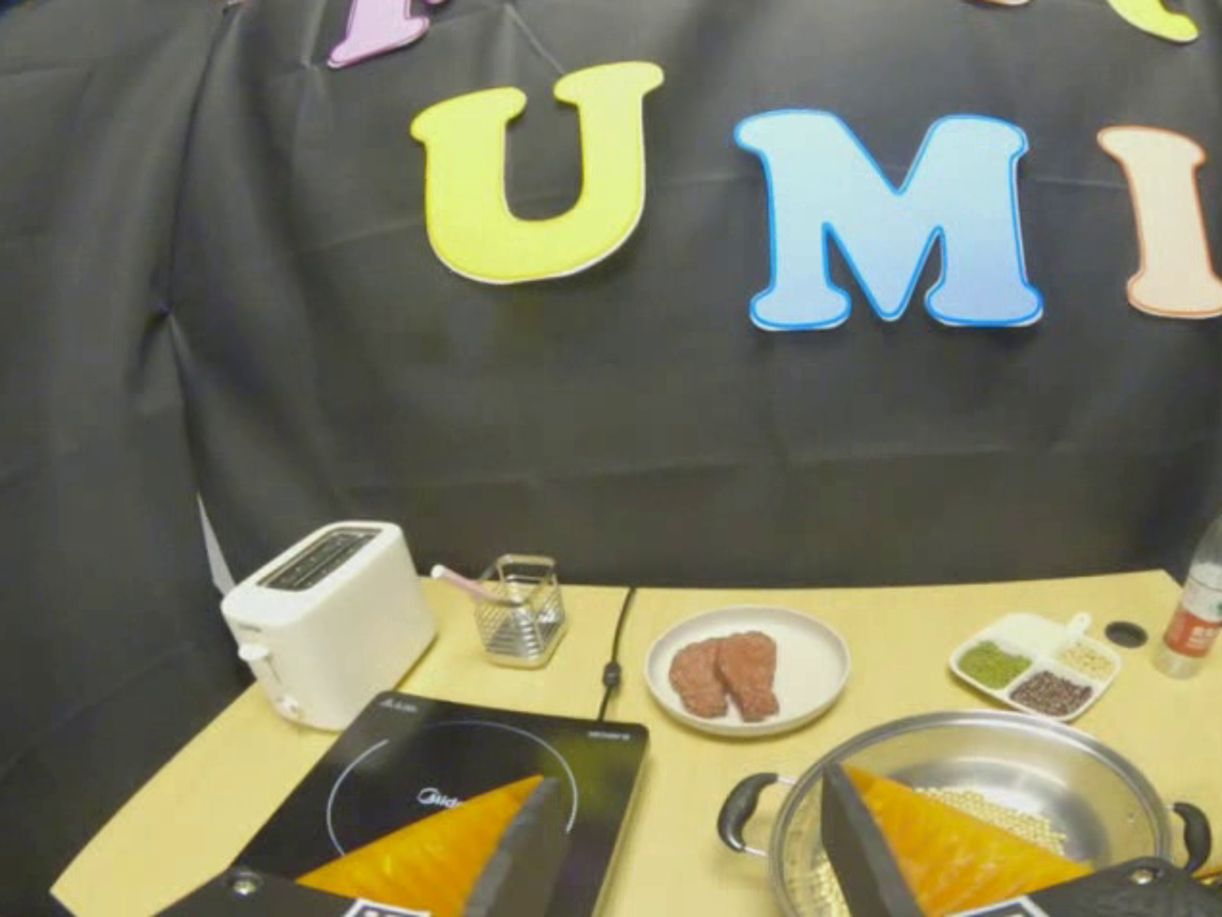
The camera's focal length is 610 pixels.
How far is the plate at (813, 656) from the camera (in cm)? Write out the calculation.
Physical span ≈ 21.9 cm
Edge pixels: (646, 671), (848, 671)
Span in the image = 848 - 646 = 202 px
Distance = focal length · physical span / span in the image = 610 · 21.9 / 202 = 66.1 cm
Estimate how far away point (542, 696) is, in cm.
61.7
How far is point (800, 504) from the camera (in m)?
0.809
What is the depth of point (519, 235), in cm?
70.8
